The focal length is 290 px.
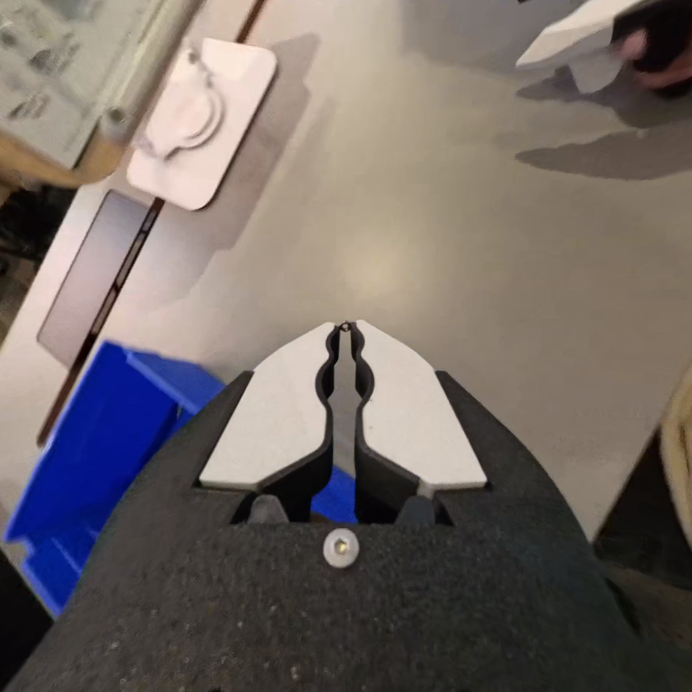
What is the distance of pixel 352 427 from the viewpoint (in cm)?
29.2

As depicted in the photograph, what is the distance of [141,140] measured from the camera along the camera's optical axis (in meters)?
0.35

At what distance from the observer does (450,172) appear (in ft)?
0.96

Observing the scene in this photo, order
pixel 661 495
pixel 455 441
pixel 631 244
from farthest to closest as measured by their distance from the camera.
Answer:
pixel 661 495 → pixel 631 244 → pixel 455 441

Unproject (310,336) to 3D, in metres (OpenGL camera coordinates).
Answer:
(-0.014, 0.004, -0.113)

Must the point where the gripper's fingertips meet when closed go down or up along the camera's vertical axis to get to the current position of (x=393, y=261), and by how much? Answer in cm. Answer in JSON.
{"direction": "up", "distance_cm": 7.8}

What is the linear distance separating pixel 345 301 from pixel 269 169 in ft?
0.65

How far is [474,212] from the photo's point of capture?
282 mm

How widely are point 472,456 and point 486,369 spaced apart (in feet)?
0.71

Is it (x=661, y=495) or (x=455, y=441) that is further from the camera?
(x=661, y=495)

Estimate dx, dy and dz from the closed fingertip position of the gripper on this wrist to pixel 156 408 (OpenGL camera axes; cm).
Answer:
(-21.8, -8.2, -19.3)

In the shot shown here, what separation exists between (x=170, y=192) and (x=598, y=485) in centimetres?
56.3

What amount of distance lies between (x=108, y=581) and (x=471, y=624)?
58 millimetres

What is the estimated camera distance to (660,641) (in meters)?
0.73

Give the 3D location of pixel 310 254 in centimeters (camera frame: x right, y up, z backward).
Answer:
(-4.0, 10.3, -32.7)

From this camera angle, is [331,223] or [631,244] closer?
[631,244]

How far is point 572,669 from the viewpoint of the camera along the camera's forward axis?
38 mm

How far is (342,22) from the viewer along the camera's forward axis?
13.78 inches

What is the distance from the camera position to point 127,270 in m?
0.41

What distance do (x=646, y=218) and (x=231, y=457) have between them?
35.3 centimetres

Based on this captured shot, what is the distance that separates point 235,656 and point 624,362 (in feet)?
1.02

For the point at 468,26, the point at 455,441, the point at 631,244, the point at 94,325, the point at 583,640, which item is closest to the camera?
the point at 583,640

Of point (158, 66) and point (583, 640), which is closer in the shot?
point (583, 640)

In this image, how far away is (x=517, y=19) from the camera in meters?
0.29

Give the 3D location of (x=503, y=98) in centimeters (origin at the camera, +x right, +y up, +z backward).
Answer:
(15.6, 24.4, -28.6)

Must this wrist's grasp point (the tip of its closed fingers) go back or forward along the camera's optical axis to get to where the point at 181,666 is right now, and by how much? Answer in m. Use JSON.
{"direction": "back", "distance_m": 0.106}

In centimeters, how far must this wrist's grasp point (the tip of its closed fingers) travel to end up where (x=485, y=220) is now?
22.1
